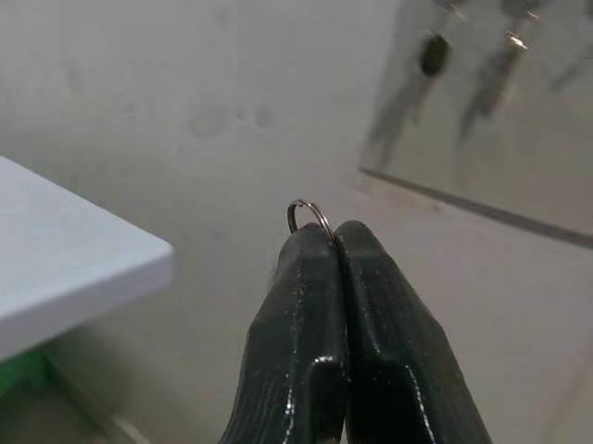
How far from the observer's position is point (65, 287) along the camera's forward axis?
1.091ft

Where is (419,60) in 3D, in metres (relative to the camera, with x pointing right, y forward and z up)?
(0.121, 0.368, 0.155)

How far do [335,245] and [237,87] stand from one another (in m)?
0.460

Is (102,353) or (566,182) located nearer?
(566,182)

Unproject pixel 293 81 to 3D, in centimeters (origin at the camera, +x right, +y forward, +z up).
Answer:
(-0.4, 45.4, 16.5)

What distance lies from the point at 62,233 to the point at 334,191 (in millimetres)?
315

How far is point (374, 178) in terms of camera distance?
0.418m

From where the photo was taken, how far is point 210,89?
1.721 ft

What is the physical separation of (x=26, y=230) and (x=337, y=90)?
38.3 centimetres

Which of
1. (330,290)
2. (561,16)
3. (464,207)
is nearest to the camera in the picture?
(330,290)

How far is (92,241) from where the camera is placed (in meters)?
0.413

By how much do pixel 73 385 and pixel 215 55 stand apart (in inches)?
33.89

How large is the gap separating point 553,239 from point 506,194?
5.7cm

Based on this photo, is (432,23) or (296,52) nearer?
(432,23)

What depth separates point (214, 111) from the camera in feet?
1.736

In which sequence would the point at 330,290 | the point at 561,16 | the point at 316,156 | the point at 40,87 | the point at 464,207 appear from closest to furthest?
the point at 330,290 < the point at 561,16 < the point at 464,207 < the point at 316,156 < the point at 40,87

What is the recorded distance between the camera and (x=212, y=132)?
53.7 cm

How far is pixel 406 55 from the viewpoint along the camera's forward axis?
37.4 cm

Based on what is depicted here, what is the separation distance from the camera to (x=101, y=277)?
0.356m

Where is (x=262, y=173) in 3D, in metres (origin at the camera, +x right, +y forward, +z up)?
(-0.045, 0.501, 0.060)

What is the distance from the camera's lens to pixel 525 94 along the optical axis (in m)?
0.328

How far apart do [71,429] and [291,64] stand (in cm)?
99.4
